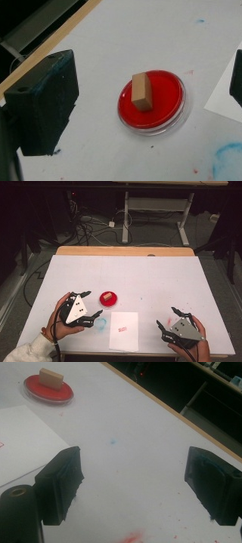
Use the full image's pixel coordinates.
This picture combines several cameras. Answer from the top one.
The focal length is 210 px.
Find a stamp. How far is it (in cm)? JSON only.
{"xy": [142, 92], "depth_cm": 21.1}
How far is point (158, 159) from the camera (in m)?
0.200
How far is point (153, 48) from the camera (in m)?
0.305
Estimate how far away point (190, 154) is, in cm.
19.2
